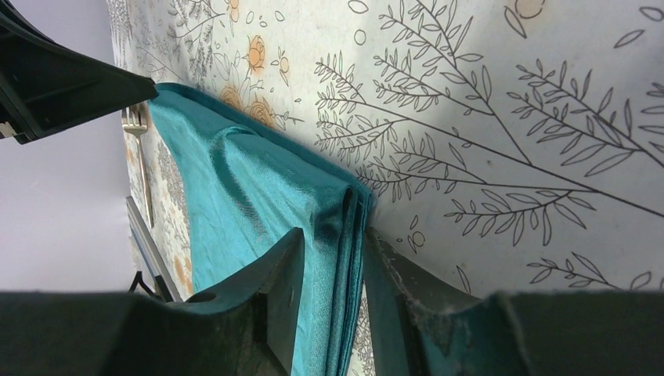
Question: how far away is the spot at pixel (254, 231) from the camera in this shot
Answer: roughly 22.1 cm

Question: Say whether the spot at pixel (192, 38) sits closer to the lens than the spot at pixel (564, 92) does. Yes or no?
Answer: no

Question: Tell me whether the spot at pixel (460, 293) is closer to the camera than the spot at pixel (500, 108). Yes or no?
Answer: yes

